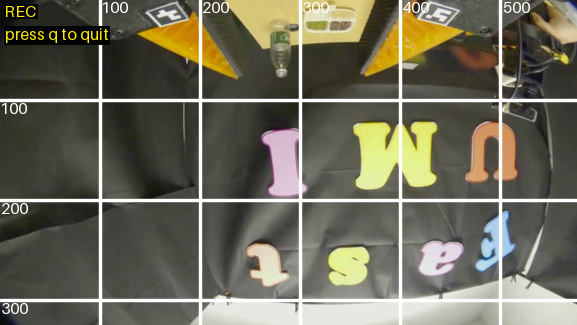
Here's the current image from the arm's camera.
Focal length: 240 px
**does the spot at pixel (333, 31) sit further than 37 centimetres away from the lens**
yes

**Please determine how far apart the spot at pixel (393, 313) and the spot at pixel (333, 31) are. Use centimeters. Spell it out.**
one hundred sixty-four centimetres

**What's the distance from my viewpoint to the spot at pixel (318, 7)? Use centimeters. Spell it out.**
fifty-three centimetres

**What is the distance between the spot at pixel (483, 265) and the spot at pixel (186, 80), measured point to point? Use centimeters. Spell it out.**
one hundred eighty-seven centimetres

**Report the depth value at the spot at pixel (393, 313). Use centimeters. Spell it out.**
ninety-nine centimetres

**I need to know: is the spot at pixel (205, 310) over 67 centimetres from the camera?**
yes

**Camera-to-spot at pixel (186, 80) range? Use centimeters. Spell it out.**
ninety-two centimetres

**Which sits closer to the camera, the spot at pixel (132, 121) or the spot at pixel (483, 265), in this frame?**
the spot at pixel (132, 121)

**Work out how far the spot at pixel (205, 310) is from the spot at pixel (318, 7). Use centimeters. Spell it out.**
one hundred ninety-four centimetres

